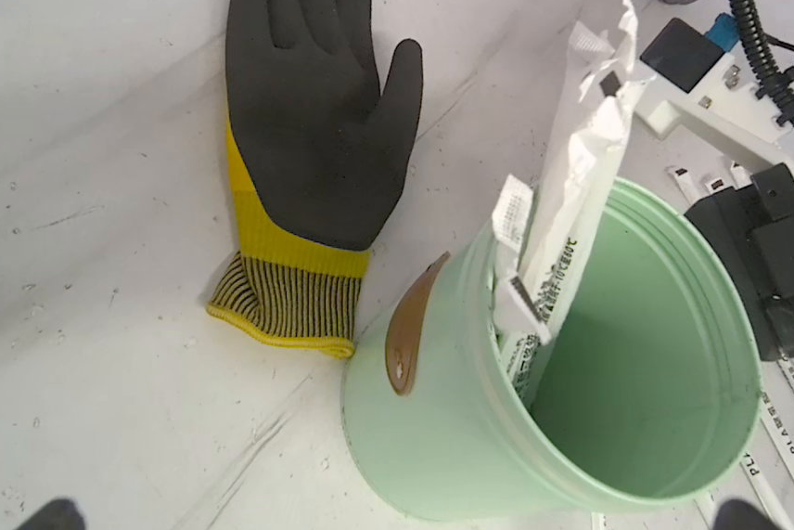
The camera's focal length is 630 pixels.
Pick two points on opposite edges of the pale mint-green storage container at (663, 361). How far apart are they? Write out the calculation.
Physical size ≈ 17.8 cm
Edge pixels: (352, 452), (741, 307)
Size in pixels = √((741 − 352)² + (452 − 307)²) = 415 px
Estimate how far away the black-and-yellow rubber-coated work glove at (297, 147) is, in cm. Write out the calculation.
Physical size ≈ 10.0 cm
Edge pixels: (228, 143), (410, 155)
Size in pixels = √((410 − 228)² + (155 − 143)²) = 182 px
Depth = focal length × physical size / size in pixels = 630 × 10.0 / 182 = 34.6 cm
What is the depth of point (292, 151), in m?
0.340
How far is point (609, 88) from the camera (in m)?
0.188
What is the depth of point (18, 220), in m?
0.294
